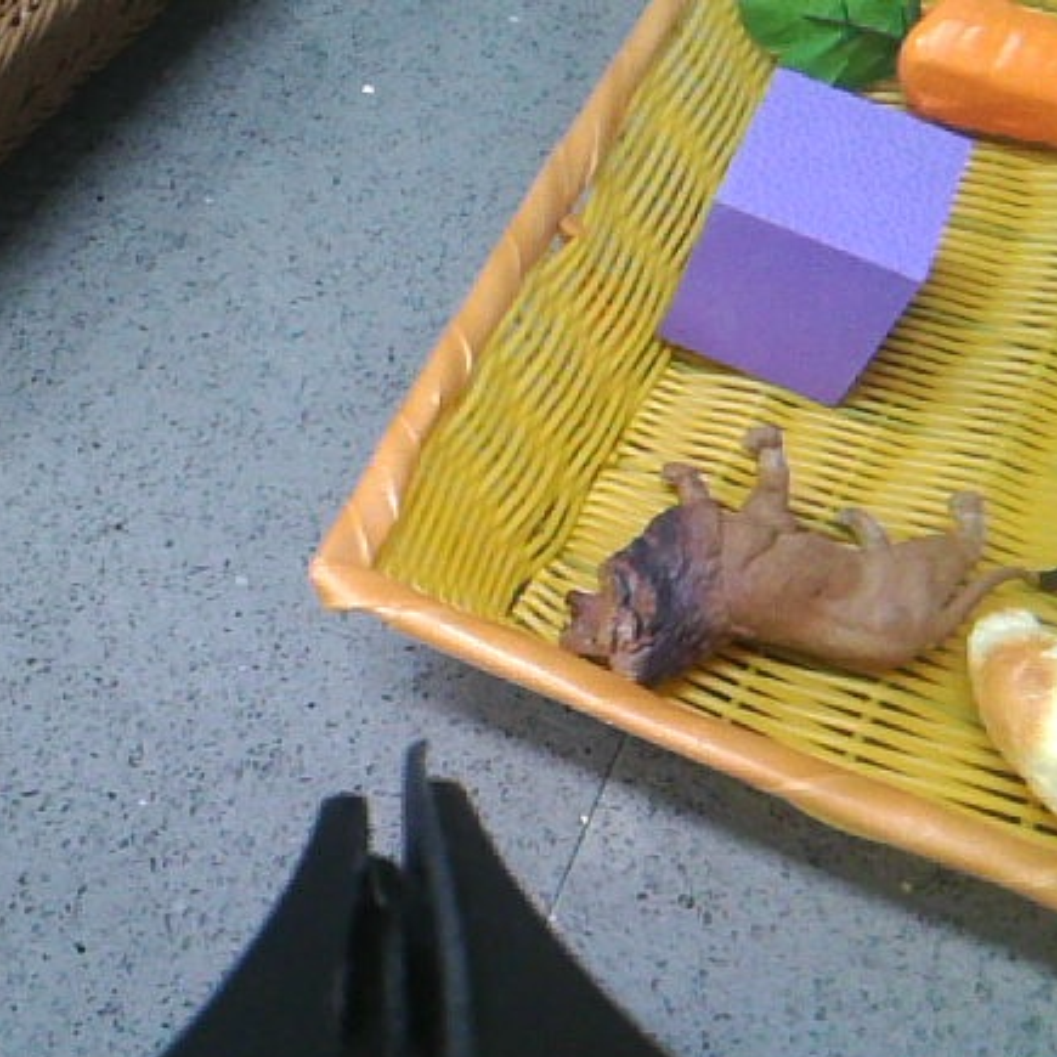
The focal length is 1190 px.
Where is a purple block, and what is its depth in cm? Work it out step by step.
Location: (815, 249)
Opposite edges: (718, 197), (921, 283)
Size in the image = sqrt((921 - 718)^2 + (283 - 197)^2) = 220 px
Actual size: about 5.8 cm
Depth = focal length * actual size / size in the image = 1190 * 5.8 / 220 = 31.4 cm
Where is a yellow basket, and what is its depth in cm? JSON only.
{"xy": [1009, 389], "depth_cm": 36.9}
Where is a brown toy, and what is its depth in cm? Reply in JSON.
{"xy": [713, 577], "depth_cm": 29.9}
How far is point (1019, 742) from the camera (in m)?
0.278
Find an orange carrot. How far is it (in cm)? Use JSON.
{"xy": [990, 66], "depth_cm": 39.8}
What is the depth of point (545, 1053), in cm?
7.1
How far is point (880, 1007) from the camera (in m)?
0.281
